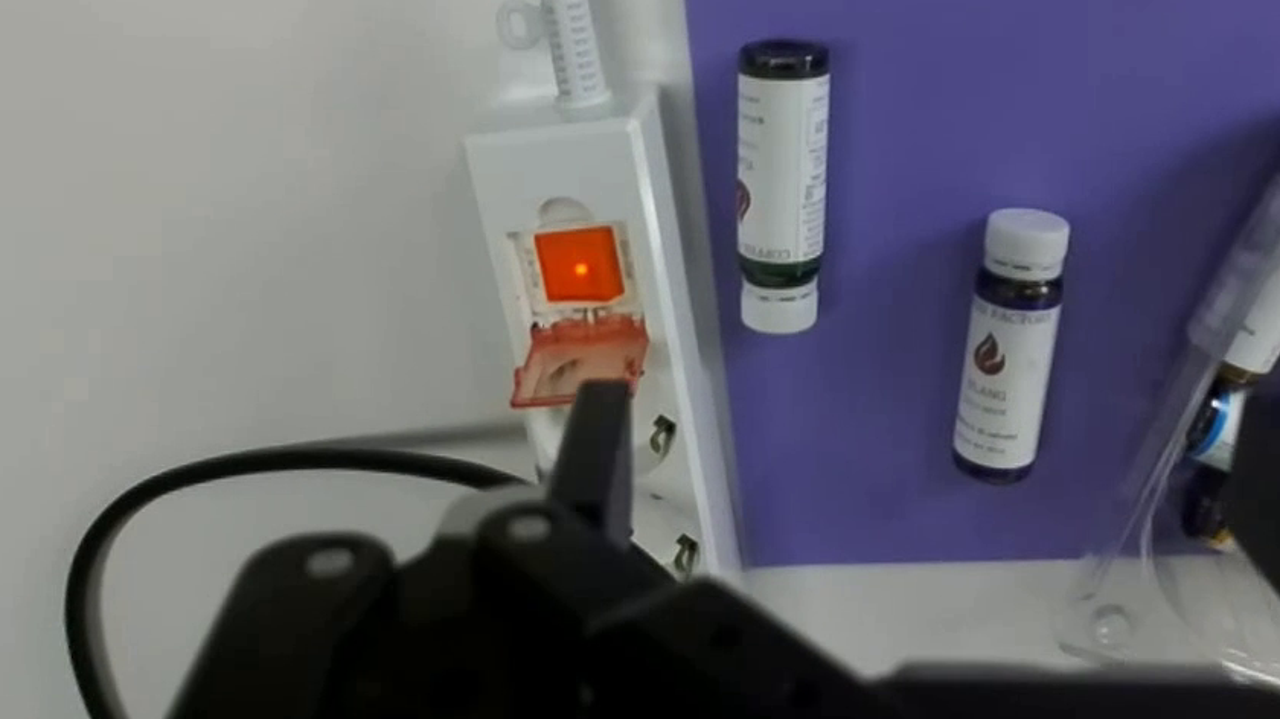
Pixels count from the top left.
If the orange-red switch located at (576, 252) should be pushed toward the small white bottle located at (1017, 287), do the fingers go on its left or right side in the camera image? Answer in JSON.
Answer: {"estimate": "left"}
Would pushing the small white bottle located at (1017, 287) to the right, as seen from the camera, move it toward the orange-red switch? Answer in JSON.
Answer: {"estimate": "no"}
